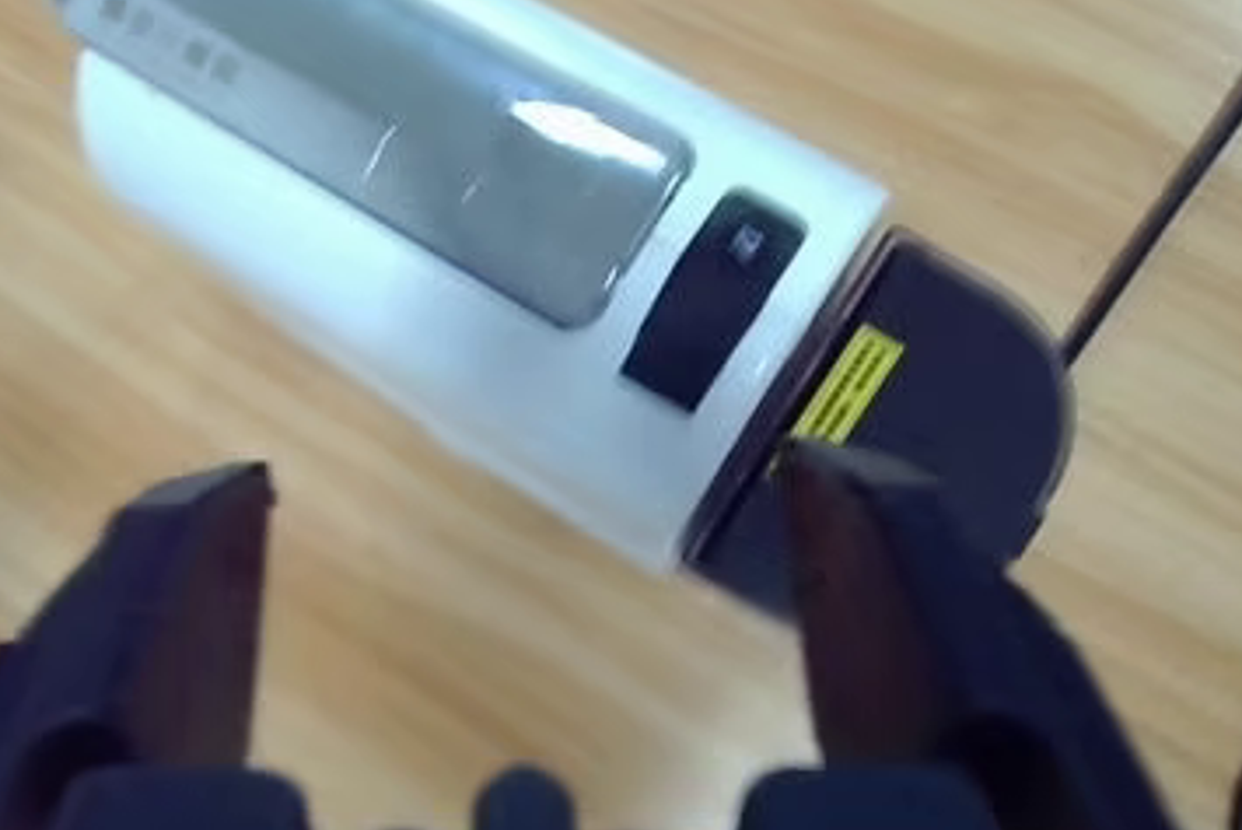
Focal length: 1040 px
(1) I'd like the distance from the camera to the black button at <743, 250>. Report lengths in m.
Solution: 0.226 m
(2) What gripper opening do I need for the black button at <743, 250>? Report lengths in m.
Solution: 0.020 m
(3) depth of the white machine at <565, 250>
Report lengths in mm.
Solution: 233 mm
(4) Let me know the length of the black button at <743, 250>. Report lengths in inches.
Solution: 1.9 in
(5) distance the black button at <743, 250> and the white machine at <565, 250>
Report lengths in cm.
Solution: 3.9 cm
